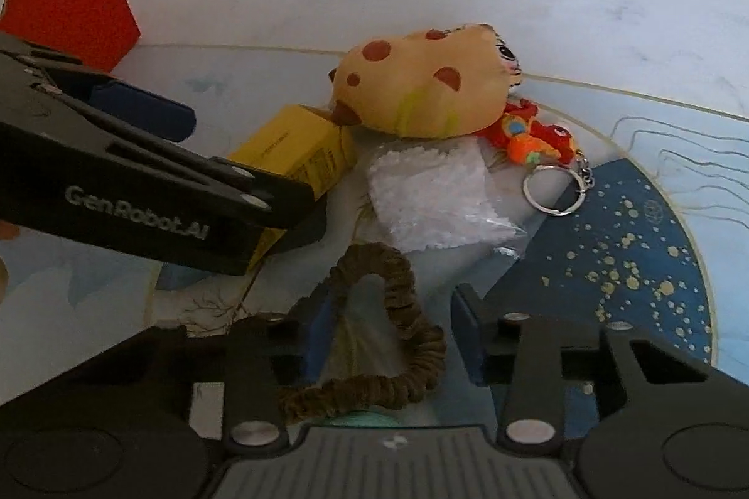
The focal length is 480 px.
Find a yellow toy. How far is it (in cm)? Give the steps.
Location: (427, 82)
Endpoints: (418, 32), (432, 138)
Span in pixels = √((432 − 418)² + (138 − 32)²) = 107 px
True span ≈ 4.6 cm
Depth = focal length × true span ÷ span in pixels = 480 × 4.6 ÷ 107 = 20.6 cm
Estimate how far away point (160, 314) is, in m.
0.19
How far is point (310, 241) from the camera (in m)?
0.21
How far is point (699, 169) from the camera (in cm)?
21.5
